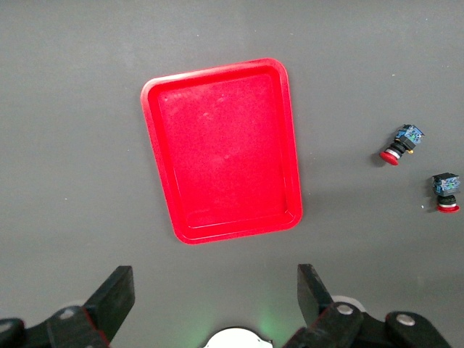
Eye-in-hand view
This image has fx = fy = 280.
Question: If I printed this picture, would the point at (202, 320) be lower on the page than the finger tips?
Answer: yes

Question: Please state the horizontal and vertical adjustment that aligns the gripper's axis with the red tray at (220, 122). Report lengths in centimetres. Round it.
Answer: 2 cm left / 13 cm up

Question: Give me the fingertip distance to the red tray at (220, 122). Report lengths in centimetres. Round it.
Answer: 41 cm

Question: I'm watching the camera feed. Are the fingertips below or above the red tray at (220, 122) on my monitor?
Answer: below

